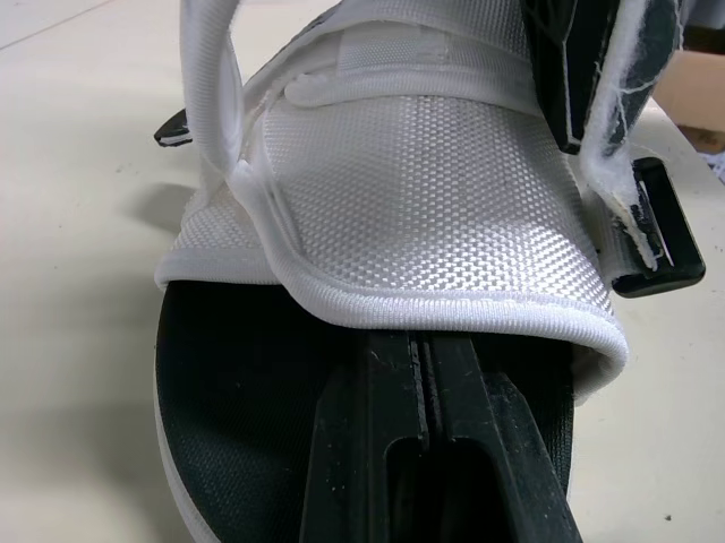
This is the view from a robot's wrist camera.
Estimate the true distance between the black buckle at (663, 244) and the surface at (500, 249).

Around 3.5 cm.

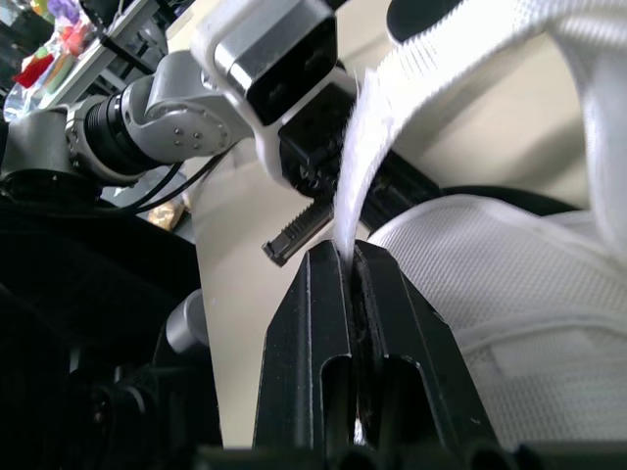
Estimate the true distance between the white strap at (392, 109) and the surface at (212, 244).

Around 23.8 cm.

